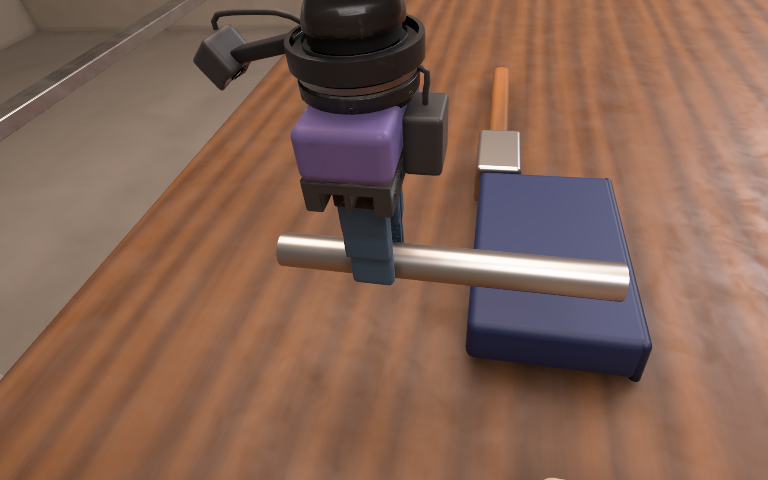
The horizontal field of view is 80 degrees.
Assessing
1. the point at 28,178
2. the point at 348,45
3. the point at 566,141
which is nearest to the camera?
the point at 348,45

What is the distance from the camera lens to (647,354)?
0.35 metres

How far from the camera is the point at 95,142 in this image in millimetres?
2284

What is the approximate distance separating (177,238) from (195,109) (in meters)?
2.16

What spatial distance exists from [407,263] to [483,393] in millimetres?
145

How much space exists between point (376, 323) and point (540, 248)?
6.71 inches

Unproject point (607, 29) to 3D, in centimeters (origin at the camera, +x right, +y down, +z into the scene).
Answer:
(44.8, -42.2, 92.2)

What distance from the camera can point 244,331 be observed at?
44.9 centimetres

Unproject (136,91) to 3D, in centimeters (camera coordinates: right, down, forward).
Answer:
(-144.9, -86.9, 269.3)

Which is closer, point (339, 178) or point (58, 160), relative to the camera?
point (339, 178)

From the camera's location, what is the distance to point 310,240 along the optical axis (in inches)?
13.26

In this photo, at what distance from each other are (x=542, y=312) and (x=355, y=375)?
6.64 inches

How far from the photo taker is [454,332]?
42.9 centimetres

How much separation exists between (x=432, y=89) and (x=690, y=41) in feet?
1.64

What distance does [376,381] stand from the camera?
399mm

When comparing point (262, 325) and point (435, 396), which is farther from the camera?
point (262, 325)

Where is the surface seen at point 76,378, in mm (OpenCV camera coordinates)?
(-285, 128, 426)

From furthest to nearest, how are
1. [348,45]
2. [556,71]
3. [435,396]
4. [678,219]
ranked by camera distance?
[556,71], [678,219], [435,396], [348,45]

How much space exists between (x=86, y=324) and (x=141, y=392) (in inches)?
4.70

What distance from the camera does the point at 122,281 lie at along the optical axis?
51.3 cm

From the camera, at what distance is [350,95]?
8.49 inches

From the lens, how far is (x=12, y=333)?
4.703 ft

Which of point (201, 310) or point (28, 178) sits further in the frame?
point (28, 178)
